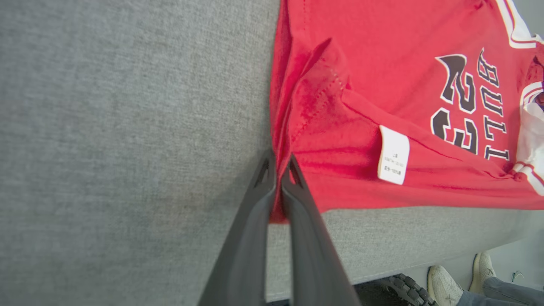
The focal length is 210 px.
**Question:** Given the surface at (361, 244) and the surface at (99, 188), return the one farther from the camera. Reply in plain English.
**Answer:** Between the surface at (361, 244) and the surface at (99, 188), the greater distance from the camera belongs to the surface at (361, 244).

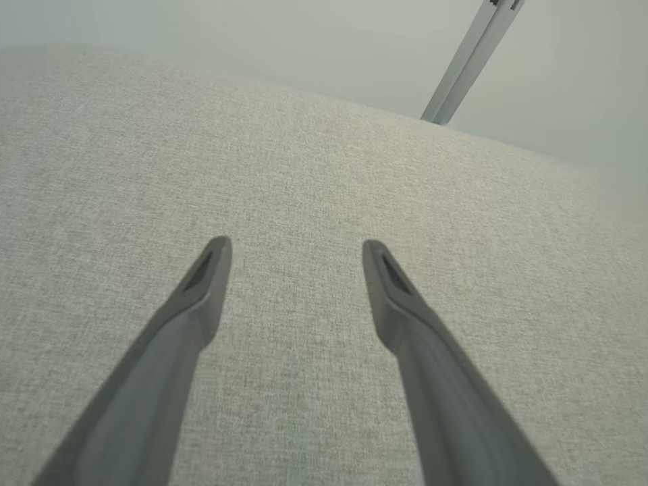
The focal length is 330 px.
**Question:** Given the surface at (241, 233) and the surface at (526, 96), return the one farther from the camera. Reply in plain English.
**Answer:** Between the surface at (241, 233) and the surface at (526, 96), the greater distance from the camera belongs to the surface at (526, 96).

